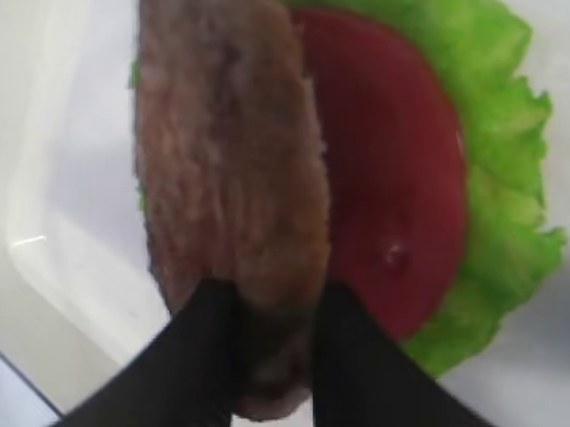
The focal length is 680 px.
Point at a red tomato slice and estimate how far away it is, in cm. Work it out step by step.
Pixel: (383, 171)
Endpoints: (370, 20), (412, 333)
Apparent size = sqrt((412 - 370)**2 + (333 - 20)**2) = 316 px
Actual size ~ 6.8 cm
Distance from the camera = focal length * actual size / apparent size = 680 * 6.8 / 316 = 14.6 cm
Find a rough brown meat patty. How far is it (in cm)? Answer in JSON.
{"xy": [231, 171], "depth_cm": 10.6}
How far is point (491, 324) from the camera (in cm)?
14.2
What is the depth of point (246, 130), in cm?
10.3
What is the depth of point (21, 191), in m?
0.252
